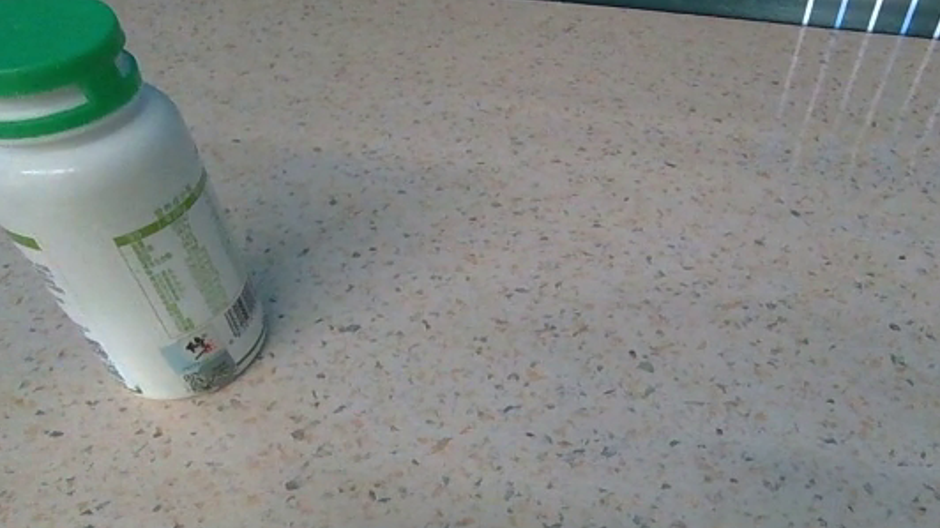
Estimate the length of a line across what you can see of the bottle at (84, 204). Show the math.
Actual span ≈ 4.9 cm
Edges: (18, 248), (189, 135)
Span in the image = sqrt((189 - 18)^2 + (248 - 135)^2) = 205 px
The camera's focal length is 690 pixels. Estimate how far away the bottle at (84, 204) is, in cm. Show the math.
Depth = focal length * actual span / span in the image = 690 * 4.9 / 205 = 16.5 cm
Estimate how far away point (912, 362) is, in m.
0.23
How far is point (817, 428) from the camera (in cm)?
21.1
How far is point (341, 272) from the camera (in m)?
0.26
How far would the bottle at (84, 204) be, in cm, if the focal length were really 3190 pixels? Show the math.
Depth = focal length * actual span / span in the image = 3190 * 4.9 / 205 = 76.2 cm
